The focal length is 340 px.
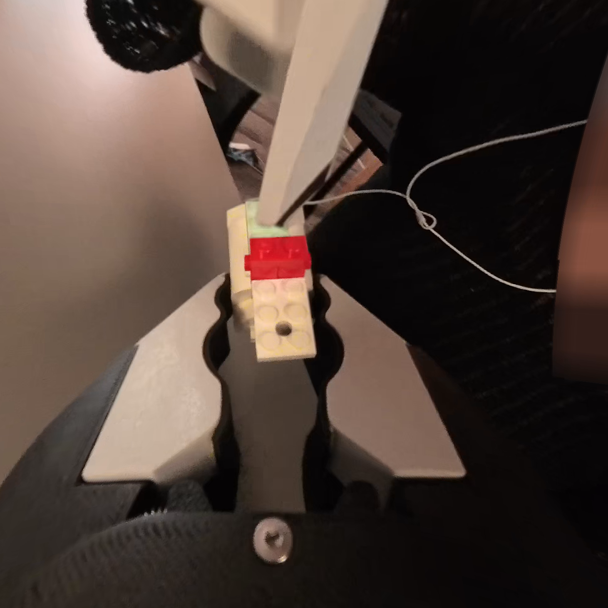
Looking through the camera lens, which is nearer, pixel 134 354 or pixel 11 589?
pixel 11 589

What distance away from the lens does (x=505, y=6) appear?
0.264 meters

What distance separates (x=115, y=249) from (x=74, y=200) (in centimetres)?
3.9

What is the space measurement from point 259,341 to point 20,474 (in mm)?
56

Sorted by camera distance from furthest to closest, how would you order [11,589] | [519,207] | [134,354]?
[519,207] → [134,354] → [11,589]

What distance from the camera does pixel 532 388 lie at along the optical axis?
0.236 meters

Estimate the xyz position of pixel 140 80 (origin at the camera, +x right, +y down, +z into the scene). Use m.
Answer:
(-0.165, -0.223, 0.328)

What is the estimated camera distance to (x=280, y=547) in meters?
0.052

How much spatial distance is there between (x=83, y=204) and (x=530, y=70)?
328 millimetres

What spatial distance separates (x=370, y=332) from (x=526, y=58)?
289mm

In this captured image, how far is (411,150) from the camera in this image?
1.002ft

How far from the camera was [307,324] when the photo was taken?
0.092 meters

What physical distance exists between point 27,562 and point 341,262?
280 mm

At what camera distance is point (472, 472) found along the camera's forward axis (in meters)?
0.066

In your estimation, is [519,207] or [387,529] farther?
[519,207]

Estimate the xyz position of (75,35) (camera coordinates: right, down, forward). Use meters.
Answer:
(-0.210, -0.245, 0.295)

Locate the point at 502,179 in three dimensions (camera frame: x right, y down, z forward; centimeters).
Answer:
(14.7, -9.2, 26.6)

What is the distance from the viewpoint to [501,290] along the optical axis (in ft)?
0.832

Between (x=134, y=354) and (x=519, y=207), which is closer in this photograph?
(x=134, y=354)

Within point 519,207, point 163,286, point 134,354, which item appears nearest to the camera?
point 134,354

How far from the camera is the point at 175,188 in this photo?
266 millimetres

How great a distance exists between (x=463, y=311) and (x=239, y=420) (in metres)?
0.180

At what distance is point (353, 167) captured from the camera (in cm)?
234.1
